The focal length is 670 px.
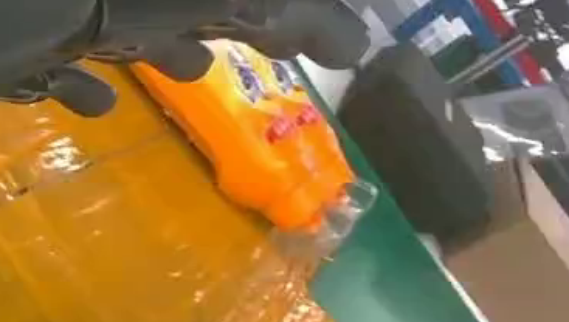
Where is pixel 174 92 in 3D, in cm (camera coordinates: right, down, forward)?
(-8.0, -4.9, 47.9)

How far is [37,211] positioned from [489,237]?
0.666 m

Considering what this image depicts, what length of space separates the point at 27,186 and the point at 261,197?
0.639 feet

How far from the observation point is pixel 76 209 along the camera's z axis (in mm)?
376

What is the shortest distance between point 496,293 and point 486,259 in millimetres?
53

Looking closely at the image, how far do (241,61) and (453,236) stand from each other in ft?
1.719

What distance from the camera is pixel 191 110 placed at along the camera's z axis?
0.481 metres

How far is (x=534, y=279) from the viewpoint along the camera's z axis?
88.7 centimetres

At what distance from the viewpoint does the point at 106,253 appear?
377mm

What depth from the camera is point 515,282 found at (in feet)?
2.931

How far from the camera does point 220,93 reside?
0.477 m

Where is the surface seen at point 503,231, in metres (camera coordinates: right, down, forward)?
(0.277, 0.093, 0.874)

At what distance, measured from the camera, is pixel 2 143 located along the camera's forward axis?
14.06 inches

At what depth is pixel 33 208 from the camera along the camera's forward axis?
13.74 inches

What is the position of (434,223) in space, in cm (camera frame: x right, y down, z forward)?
(19.4, 8.4, 88.6)

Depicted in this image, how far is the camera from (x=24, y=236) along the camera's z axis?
1.091 ft
